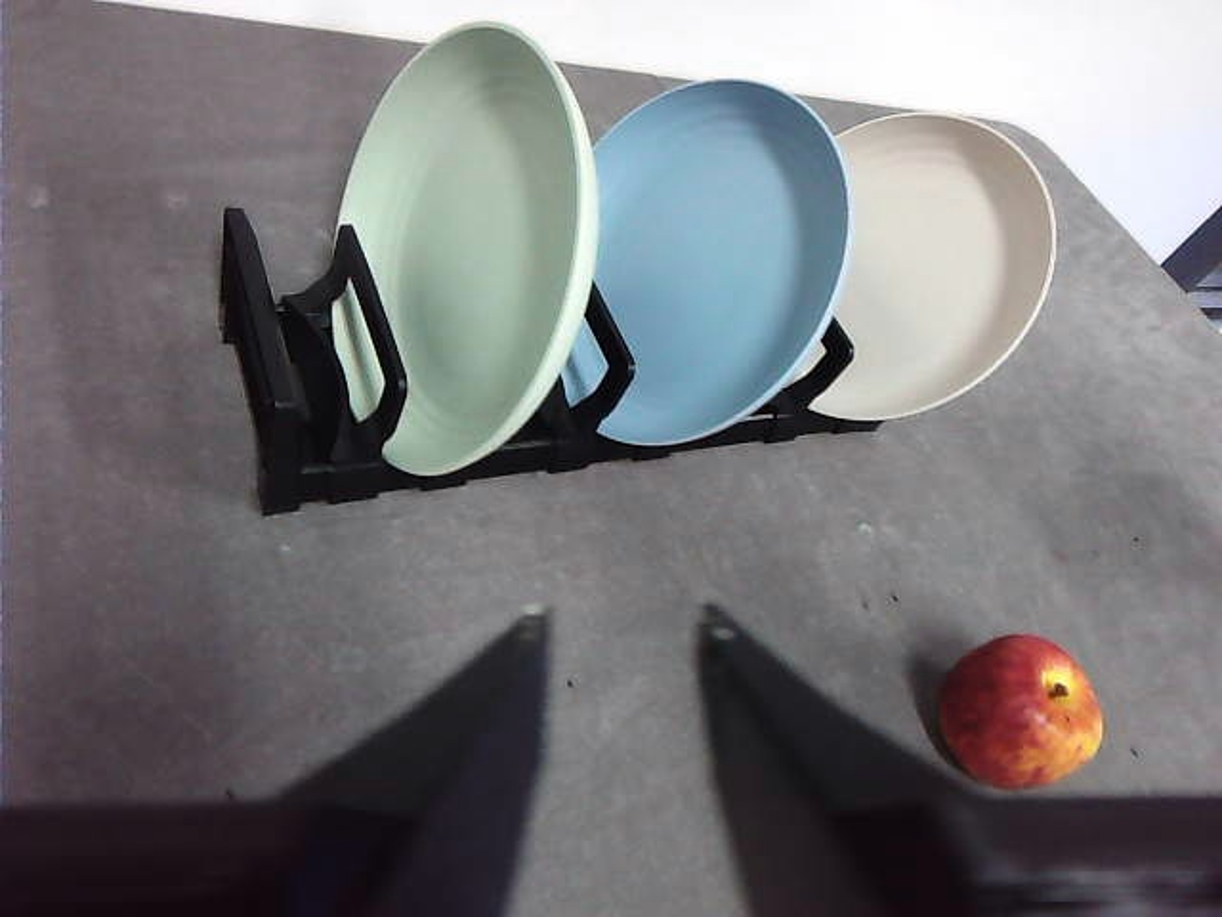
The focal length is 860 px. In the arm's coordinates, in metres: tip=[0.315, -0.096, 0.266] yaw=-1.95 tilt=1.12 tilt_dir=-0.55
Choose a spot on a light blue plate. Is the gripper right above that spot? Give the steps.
Light blue plate: pixel (716, 258)
Going straight down, the gripper lands: below the image
Offset right in the image: about 0.102 m
Offset up in the image: about 0.328 m
Image right, in the arm's axes = (cos(yaw), sin(yaw)) = (cos(-1.95), sin(-1.95)) = (-0.370, -0.929)
Image up, in the arm's axes = (-sin(yaw), cos(yaw)) = (0.929, -0.370)
Move = offset right * image right + offset up * image up = 0.102 * (-0.370, -0.929) + 0.328 * (0.929, -0.370) = (0.267, -0.216) m
Target = tip + move = (0.315, -0.096) + (0.267, -0.216) = (0.582, -0.312) m
Length of the move = sqrt(0.267^2 + (-0.216)^2) = 0.343 m
Lined up (within 0.02 m)? 0.343 >= 0.02, so no
